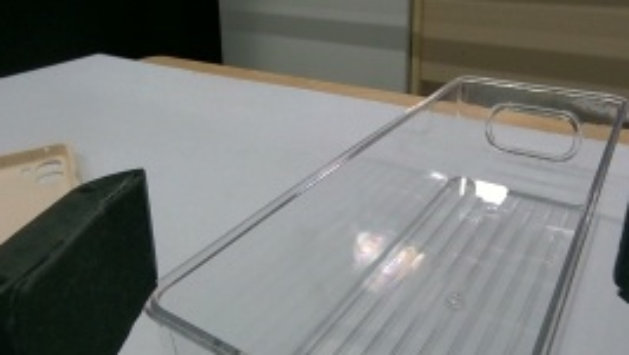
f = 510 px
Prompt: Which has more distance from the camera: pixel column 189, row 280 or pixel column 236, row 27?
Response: pixel column 236, row 27

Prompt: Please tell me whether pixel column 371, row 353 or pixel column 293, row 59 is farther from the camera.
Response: pixel column 293, row 59

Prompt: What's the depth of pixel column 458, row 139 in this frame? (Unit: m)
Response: ~0.300 m

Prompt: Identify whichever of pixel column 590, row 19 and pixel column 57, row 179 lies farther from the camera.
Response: pixel column 590, row 19

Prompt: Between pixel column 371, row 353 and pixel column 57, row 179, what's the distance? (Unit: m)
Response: ~0.269 m

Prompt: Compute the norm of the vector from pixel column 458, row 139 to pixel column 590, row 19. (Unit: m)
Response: ~1.209 m

